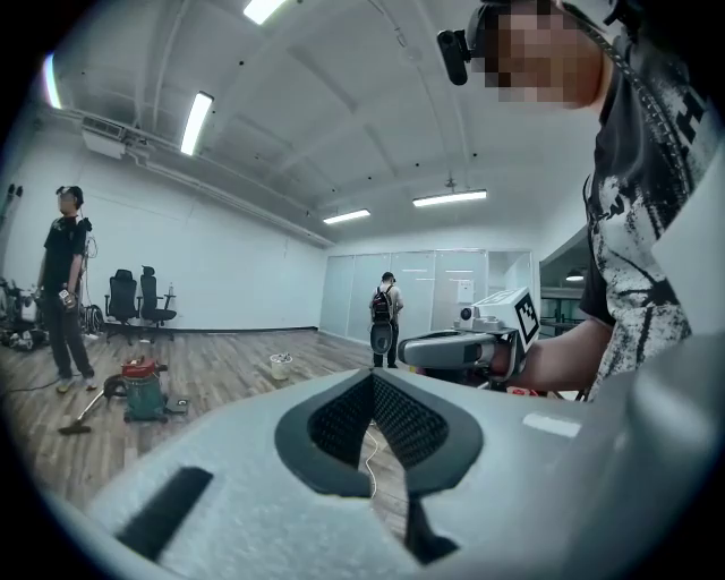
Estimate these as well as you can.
(1) How far back from the lens is the surface at column 492, row 361?
Solution: approx. 0.14 m
(2) How much distance separates the camera from the surface at column 466, row 299?
Solution: approx. 3.20 m
(3) Which of the surface at column 298, row 299 and the surface at column 445, row 318 is at the front, depth-wise?
Solution: the surface at column 445, row 318
(4) Now find how far the surface at column 450, row 244 is from the surface at column 264, row 272.
Solution: approx. 4.42 m
(5) I want to know how far the surface at column 264, row 272 is from the camera.
Solution: approx. 3.85 m
(6) Depth of the surface at column 278, row 212 from the viewer?
Solution: approx. 3.68 m
(7) I want to know how far the surface at column 450, row 244 is from the camera.
Solution: approx. 3.49 m
